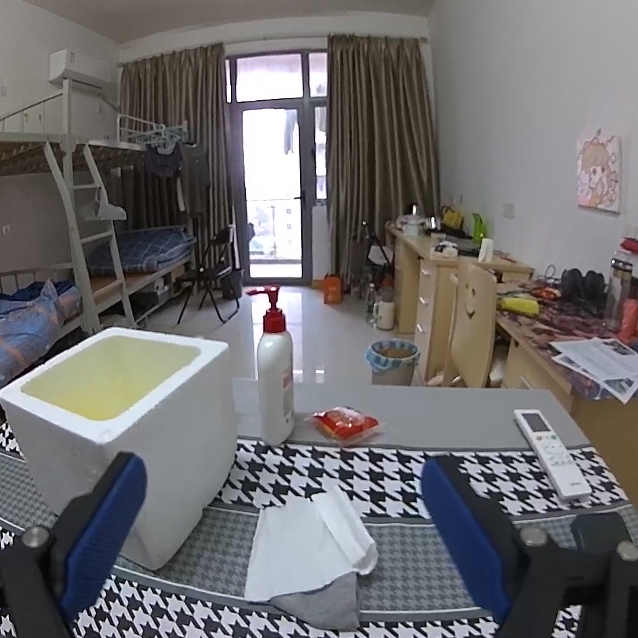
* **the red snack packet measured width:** 3 inches
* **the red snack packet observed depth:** 19 inches
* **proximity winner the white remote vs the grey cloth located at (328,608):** The grey cloth
